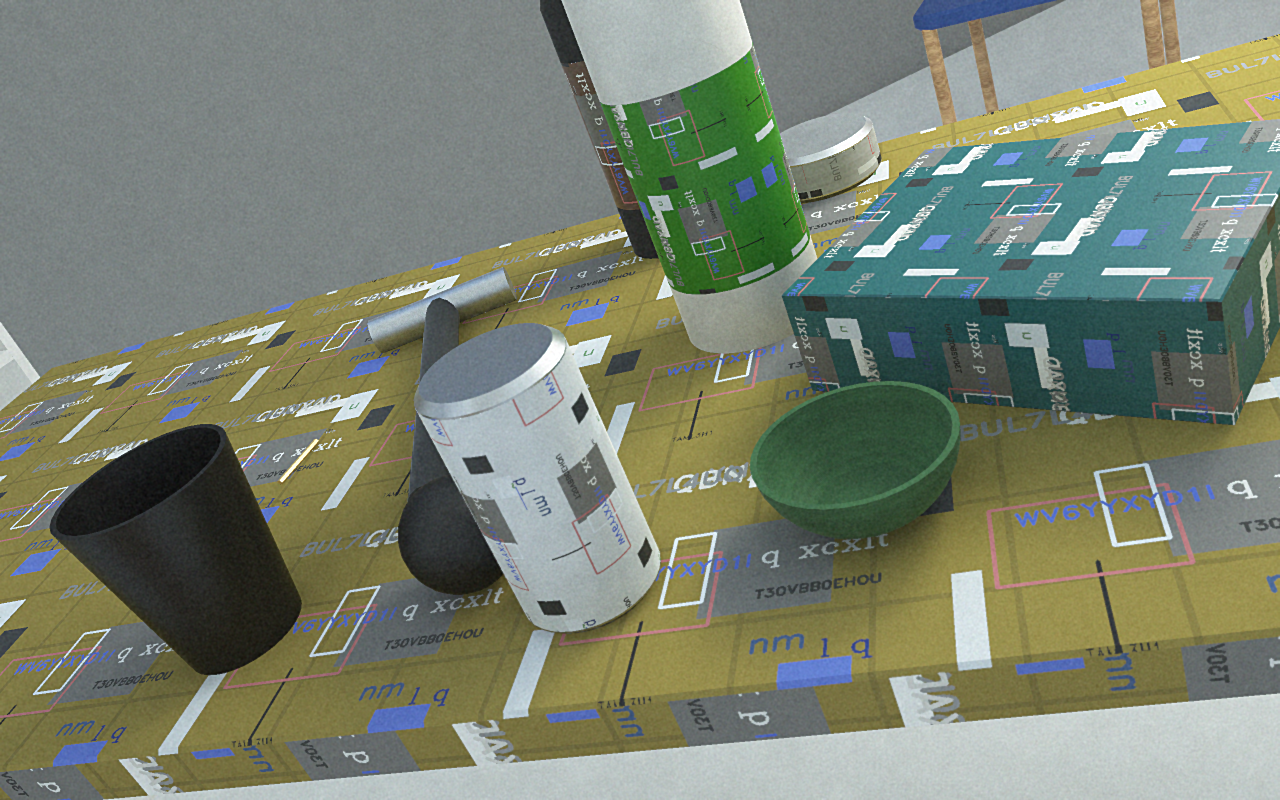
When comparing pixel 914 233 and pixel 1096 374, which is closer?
pixel 1096 374

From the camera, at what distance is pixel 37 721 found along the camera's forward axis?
56.3cm

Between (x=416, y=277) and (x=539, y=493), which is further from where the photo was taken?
(x=416, y=277)

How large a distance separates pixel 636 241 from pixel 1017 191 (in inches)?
12.64

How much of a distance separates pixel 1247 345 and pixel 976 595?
6.12 inches

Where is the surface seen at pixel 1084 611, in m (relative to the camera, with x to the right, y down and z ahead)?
(0.156, 0.074, 0.383)

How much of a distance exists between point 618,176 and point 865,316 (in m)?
0.307

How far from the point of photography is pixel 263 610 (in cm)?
53.6

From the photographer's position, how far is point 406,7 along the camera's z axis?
276.5cm

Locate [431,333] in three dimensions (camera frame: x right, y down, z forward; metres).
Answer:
(-0.145, -0.046, 0.759)

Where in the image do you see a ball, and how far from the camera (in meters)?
[445,541], 0.489 meters

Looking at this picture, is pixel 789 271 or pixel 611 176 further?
pixel 611 176

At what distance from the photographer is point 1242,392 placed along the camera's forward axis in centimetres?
43.9

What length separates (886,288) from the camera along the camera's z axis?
508 millimetres

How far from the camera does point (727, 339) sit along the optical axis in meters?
0.631

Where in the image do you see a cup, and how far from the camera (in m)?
(185,548), 0.499 m

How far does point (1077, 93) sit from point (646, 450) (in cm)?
44.6

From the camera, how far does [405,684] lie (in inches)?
18.98

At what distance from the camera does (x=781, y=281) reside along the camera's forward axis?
0.614 meters
